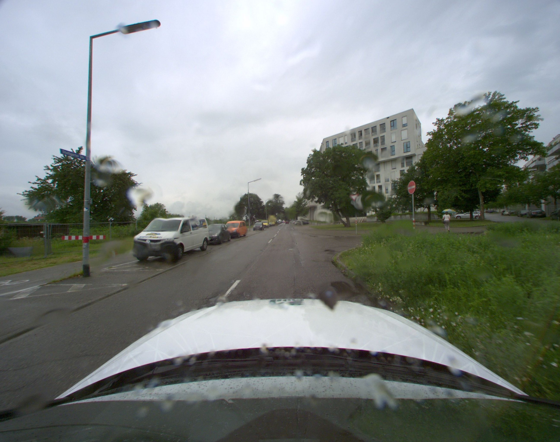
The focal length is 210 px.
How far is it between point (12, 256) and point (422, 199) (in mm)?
42634

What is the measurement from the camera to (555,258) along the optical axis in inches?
108

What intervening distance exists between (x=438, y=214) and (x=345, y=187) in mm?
11567

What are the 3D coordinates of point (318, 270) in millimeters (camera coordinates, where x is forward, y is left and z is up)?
(6598, -1076, -1571)

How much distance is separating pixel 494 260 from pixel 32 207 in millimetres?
46387

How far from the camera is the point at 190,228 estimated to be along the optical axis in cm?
1092

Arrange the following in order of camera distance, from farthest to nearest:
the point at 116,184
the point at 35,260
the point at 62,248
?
the point at 116,184 > the point at 62,248 > the point at 35,260

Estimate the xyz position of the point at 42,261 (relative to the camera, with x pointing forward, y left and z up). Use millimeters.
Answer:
(9849, 11357, -1926)

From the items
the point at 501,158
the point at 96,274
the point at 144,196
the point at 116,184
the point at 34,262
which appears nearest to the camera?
the point at 96,274

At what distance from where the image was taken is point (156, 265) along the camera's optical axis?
837cm

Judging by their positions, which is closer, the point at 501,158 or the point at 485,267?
the point at 485,267

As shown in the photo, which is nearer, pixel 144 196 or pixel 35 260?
pixel 35 260

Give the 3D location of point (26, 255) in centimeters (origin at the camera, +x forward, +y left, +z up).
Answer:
(1191, 1465, -201)

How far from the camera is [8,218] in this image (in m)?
13.3

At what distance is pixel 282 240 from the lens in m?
16.4

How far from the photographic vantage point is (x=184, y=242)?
10070 millimetres

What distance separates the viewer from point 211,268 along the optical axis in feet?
24.0

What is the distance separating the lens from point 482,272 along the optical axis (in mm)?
3270

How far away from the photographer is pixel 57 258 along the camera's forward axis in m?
10.8

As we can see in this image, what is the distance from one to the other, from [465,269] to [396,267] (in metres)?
1.23

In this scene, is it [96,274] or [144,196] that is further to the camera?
[144,196]

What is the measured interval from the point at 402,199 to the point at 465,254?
1354 inches

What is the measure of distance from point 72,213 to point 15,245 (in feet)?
68.3
